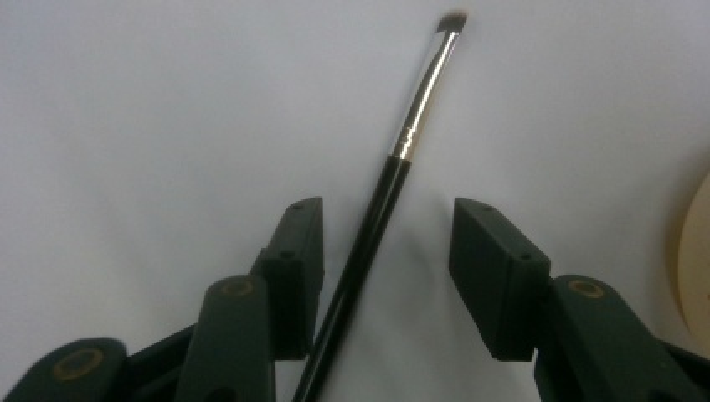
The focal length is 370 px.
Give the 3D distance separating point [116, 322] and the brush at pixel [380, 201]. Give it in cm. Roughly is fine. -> 10 centimeters
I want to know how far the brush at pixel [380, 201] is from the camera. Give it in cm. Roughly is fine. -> Its depth is about 11 centimeters.
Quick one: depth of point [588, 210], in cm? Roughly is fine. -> Around 12 centimeters.
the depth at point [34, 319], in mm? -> Roughly 119 millimeters.
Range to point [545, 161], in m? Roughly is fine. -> Depth: 0.12 meters.
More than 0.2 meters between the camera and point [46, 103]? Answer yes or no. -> No
